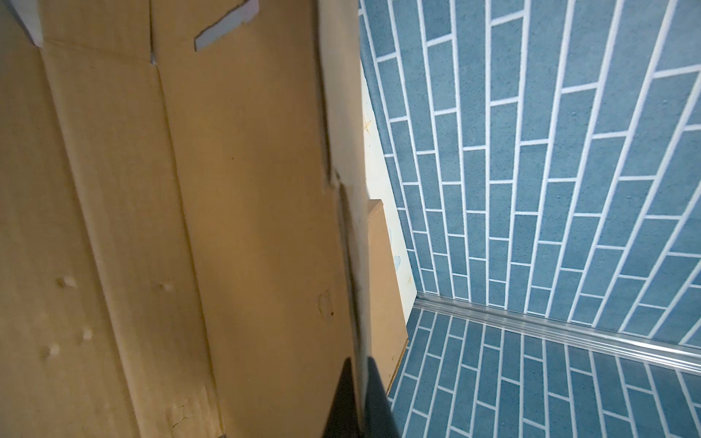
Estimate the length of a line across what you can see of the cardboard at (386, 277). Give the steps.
Real span ≈ 26.8 cm
Edges: (385, 219), (390, 385)
Apparent span = √((390 - 385)² + (385 - 219)²) = 166 px
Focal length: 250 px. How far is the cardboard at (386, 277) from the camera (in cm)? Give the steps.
Depth = focal length × real span / apparent span = 250 × 26.8 / 166 = 40.4 cm
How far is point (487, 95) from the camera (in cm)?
36.4
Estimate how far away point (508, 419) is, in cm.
49.6
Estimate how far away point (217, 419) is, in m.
0.228
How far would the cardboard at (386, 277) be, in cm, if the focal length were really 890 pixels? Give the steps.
Depth = focal length × real span / apparent span = 890 × 26.8 / 166 = 143.7 cm
